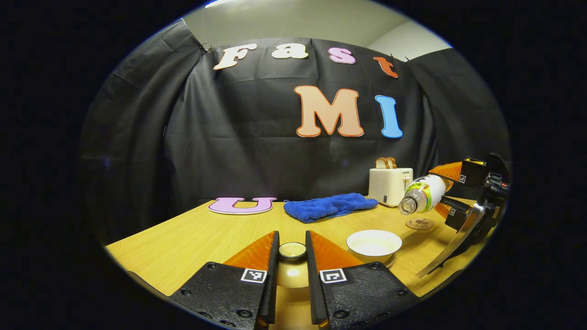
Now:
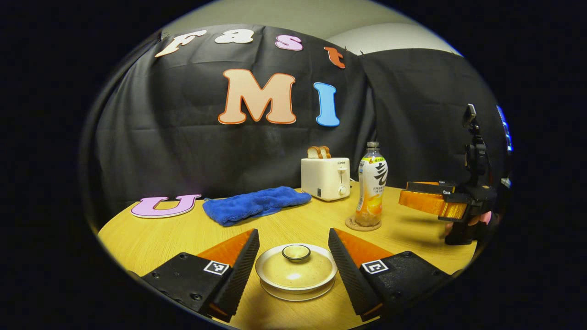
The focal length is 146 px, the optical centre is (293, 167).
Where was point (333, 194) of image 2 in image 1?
[397, 200]
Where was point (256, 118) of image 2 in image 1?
[329, 131]
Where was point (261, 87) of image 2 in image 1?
[330, 102]
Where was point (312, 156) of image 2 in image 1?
[380, 167]
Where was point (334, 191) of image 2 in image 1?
[398, 198]
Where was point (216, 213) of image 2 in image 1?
[299, 211]
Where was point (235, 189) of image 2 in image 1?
[309, 194]
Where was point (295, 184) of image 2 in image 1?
[364, 191]
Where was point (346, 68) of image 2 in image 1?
[400, 78]
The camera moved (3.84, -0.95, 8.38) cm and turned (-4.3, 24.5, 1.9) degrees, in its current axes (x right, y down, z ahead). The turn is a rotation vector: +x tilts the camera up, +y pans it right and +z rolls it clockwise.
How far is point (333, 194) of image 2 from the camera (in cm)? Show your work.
Same point in image 1: (397, 200)
Lens distortion: too large to triangulate
Depth by eye ≈ 51.9 cm
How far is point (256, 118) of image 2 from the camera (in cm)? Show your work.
Same point in image 1: (329, 131)
Lens distortion: too large to triangulate
Depth by eye ≈ 61.4 cm
